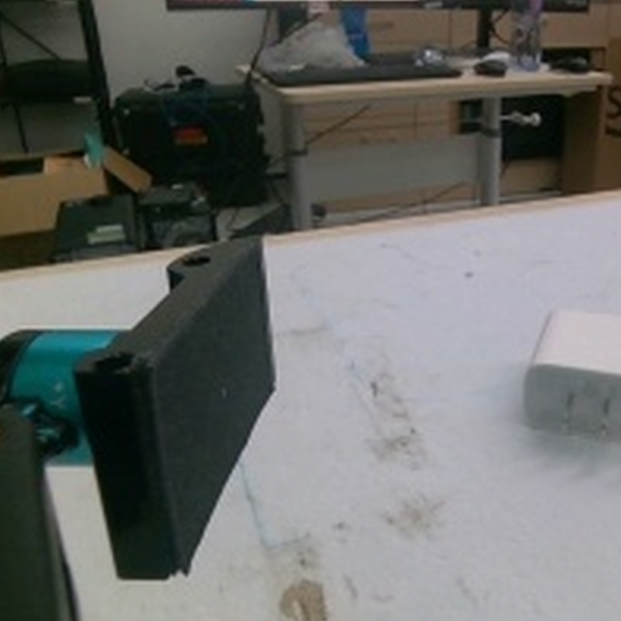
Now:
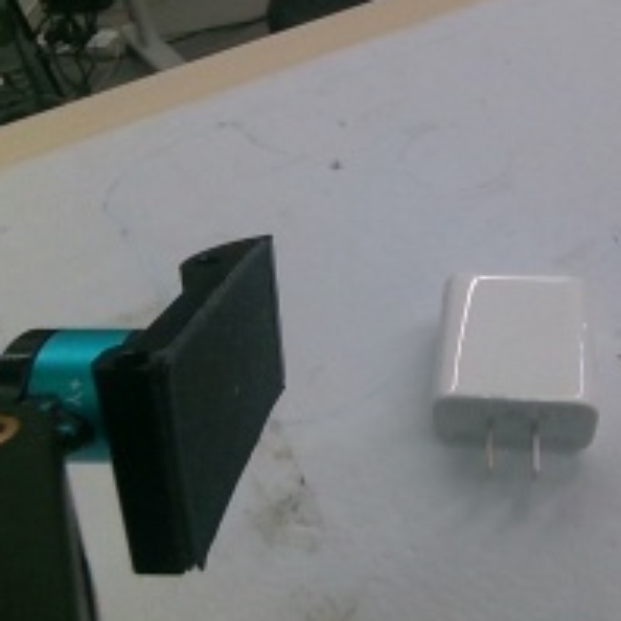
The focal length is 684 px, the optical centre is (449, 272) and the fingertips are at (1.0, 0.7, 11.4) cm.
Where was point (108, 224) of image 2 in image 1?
[291, 285]
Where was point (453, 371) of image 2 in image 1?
[542, 354]
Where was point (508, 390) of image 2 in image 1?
[585, 365]
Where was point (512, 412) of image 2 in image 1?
[589, 387]
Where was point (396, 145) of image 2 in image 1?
[517, 268]
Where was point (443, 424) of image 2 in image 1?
[532, 400]
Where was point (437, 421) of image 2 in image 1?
[527, 400]
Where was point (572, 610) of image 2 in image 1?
out of view
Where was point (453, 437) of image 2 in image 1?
[539, 416]
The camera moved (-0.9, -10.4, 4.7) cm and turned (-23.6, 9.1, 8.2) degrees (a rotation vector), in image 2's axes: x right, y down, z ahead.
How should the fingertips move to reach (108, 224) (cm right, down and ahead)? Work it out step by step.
Same point in image 1: (291, 285)
Lens distortion: small
Without the rotation = (291, 285) rotated by (23.6, -9.1, -8.2) degrees = (135, 17)
Disparity in y = 17 − 224 = -207 px
Pixels from centre = 17 − 272 = -255 px
Depth = (focal length × move down − pixels from centre × move ahead) ÷ disparity = (684 × (-10.4) − (-255) × 4.7) ÷ (-207) = (-7113.6 − (-1198.5)) ÷ (-207) = -5915.1 ÷ (-207) = 28.6 cm
Right of the camera ≈ -14.4 cm
Down from the camera ≈ -2.1 cm
Offset = (right, down, depth) − fingertips = (-14.4, -2.1, 28.6) − (1.0, 0.7, 11.4) = (-15.4, -2.8, 17.2) cm
If I closed now, would that point be between the fingertips? no
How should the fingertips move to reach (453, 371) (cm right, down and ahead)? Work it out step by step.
Same point in image 1: (542, 354)
Lens distortion: small
Without the rotation = (542, 354) rotated by (23.6, -9.1, -8.2) degrees = (423, 60)
Disparity in y = 60 − 371 = -311 px
Pixels from centre = 60 − 272 = -212 px
Depth = (focal length × move down − pixels from centre × move ahead) ÷ disparity = (684 × (-10.4) − (-212) × 4.7) ÷ (-311) = (-7113.6 − (-996.4)) ÷ (-311) = -6117.2 ÷ (-311) = 19.7 cm
Right of the camera = (x − centre x) × depth ÷ focal length = (453 − 449) × 19.7 ÷ 684 = 0.1 cm
Down from the camera = (y − centre y) × depth ÷ focal length = (371 − 272) × 19.7 ÷ 684 = 2.9 cm
Offset = (right, down, depth) − fingertips = (0.1, 2.9, 19.7) − (1.0, 0.7, 11.4) = (-0.9, 2.2, 8.3) cm
If I closed now, would that point be between the fingertips? no
